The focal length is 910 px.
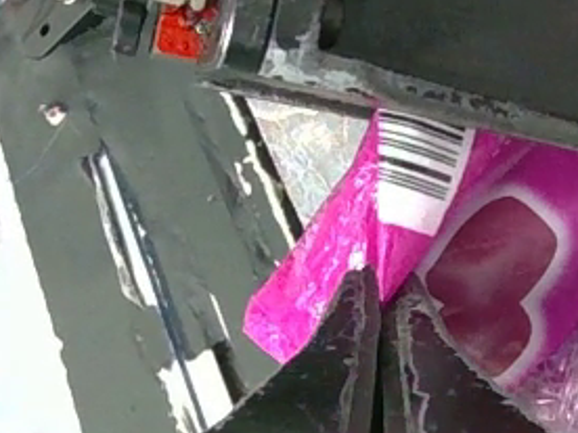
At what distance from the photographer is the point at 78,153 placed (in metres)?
0.38

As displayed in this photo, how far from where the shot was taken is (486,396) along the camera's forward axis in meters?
0.09

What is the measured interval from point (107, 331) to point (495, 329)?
0.23 metres

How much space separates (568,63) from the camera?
12.4 centimetres

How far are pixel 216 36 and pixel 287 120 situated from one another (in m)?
0.21

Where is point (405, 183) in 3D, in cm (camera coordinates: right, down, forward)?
(1.7, -0.5, 12.9)

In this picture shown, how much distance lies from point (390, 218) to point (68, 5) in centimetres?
30.1

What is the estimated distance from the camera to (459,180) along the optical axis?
0.13 meters

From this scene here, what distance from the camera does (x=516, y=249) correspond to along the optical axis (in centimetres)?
13.9

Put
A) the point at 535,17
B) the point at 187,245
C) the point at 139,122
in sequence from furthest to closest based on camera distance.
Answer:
1. the point at 139,122
2. the point at 187,245
3. the point at 535,17

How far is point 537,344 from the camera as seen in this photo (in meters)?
0.14

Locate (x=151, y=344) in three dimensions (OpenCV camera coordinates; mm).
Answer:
(-48, 46, 337)

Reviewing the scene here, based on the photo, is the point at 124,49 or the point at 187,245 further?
the point at 187,245

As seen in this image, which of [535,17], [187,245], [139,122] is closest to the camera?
[535,17]

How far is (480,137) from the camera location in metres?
0.13

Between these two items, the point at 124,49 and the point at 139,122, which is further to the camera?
the point at 139,122

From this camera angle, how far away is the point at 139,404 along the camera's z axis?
335 mm

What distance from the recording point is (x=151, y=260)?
1.136 ft

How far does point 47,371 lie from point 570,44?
0.29m

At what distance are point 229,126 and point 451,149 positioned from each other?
0.698 feet

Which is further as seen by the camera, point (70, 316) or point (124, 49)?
point (70, 316)

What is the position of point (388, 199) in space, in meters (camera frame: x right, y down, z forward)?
(0.014, -0.002, 0.129)

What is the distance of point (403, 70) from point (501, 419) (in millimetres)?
51
